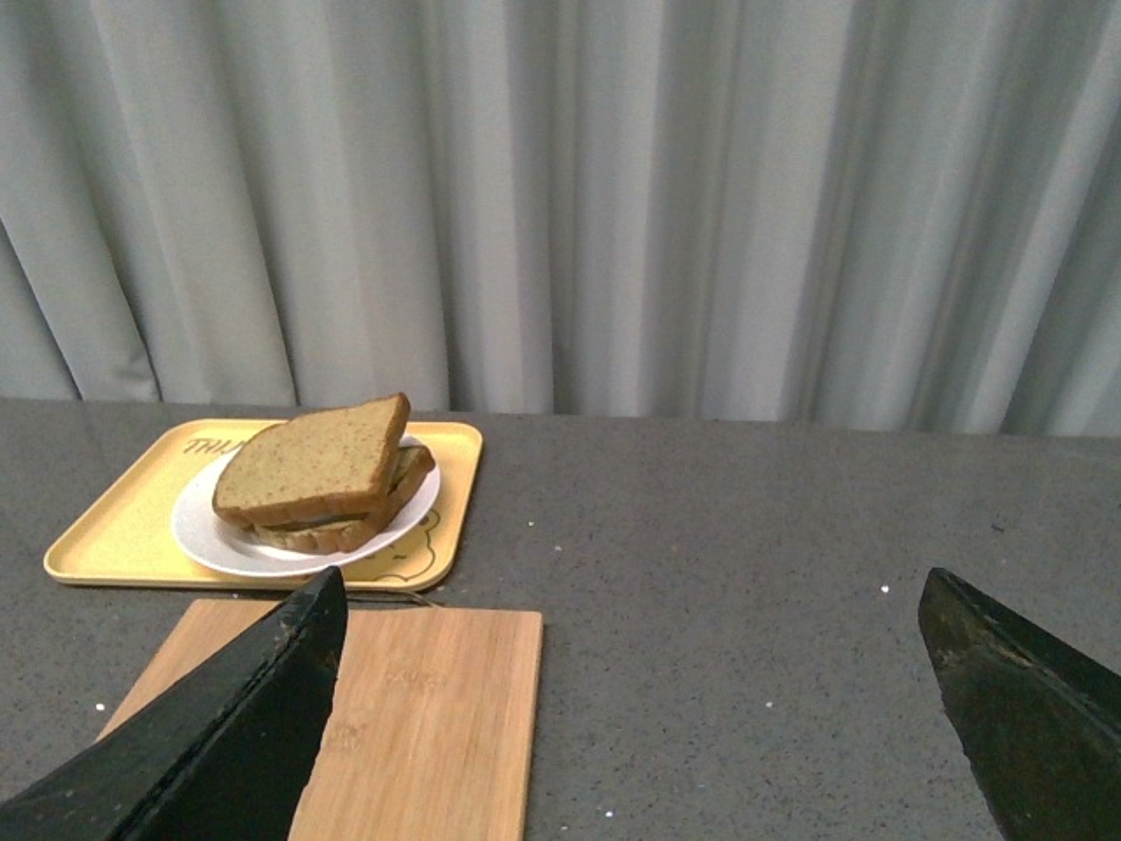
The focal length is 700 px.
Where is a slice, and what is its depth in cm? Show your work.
Position in the image: (317, 465)
Edge pixels: (216, 490), (396, 451)
Apparent size = √((396 - 216)² + (490 - 451)²) = 184 px
True size ≈ 14.3 cm
Distance from the camera = focal length × true size / apparent size = 700 × 14.3 / 184 = 54.4 cm
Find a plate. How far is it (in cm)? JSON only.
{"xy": [212, 542], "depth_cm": 51.4}
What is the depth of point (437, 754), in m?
0.363
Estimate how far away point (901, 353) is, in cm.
68.1
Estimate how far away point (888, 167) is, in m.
0.625
